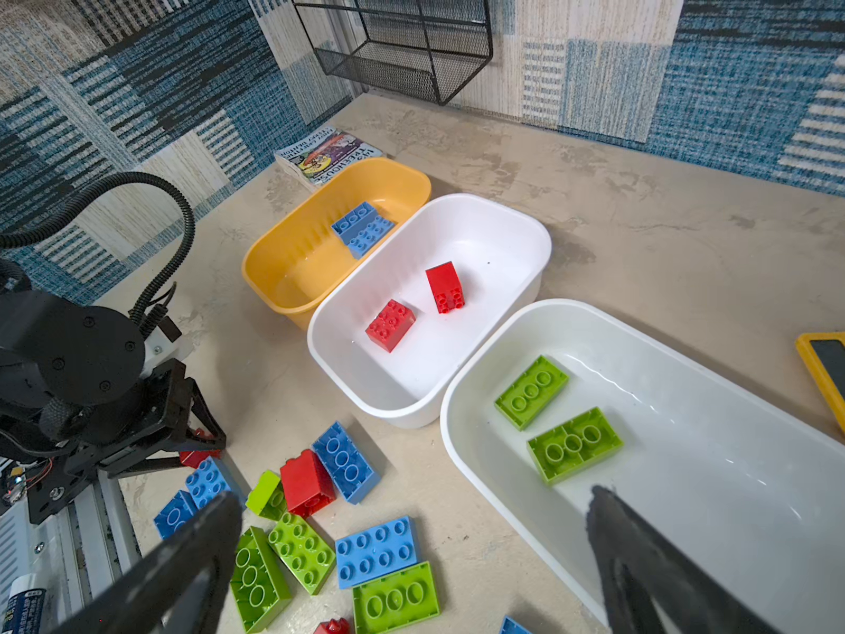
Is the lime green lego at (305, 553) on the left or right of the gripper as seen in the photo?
left
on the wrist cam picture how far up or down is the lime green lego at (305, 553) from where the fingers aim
down: 21.7 cm
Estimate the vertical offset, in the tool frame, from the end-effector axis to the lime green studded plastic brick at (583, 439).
down: 12.3 cm
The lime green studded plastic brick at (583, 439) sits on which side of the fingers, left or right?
right
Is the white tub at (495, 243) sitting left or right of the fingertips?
right
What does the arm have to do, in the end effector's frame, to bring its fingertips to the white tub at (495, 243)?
right: 10.1 cm, down: 3.6 cm and forward: 35.0 cm
